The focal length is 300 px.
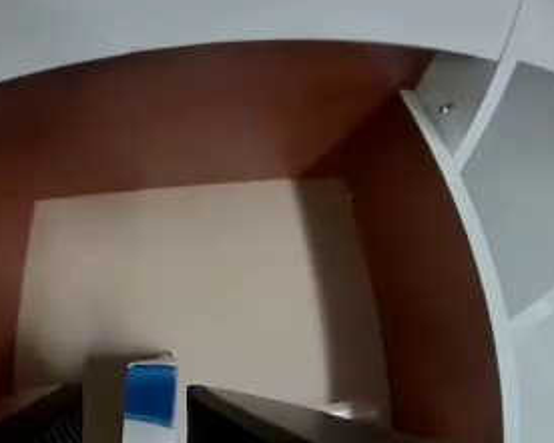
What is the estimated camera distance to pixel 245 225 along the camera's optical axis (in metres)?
0.223

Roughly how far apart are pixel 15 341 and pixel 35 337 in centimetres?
1.7

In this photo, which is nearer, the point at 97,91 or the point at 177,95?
the point at 97,91

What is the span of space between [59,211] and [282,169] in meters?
0.175

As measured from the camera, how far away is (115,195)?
206mm

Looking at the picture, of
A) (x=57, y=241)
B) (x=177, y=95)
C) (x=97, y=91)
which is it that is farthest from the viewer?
(x=57, y=241)

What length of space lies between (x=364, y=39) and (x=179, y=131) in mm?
110

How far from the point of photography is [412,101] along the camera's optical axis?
0.605 feet

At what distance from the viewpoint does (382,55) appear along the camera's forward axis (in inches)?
6.28

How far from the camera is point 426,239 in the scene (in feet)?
0.605

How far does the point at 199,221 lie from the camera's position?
0.216 metres

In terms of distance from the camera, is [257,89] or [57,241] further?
[57,241]

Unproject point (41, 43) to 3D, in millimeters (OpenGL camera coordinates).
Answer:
(-70, 62, -70)

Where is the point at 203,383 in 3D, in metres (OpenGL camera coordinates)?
(-0.041, -0.105, -0.179)

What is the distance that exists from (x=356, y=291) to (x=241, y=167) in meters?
0.119

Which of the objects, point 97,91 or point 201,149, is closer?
point 97,91

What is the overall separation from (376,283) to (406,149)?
0.304 ft

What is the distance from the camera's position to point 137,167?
7.45 inches

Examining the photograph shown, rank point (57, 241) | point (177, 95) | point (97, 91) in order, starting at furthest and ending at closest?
1. point (57, 241)
2. point (177, 95)
3. point (97, 91)

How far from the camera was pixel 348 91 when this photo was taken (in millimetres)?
178

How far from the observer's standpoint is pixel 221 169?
0.705ft

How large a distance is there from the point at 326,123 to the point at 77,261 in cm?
19.5

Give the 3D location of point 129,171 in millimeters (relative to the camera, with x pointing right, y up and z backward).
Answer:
(-98, 36, -190)
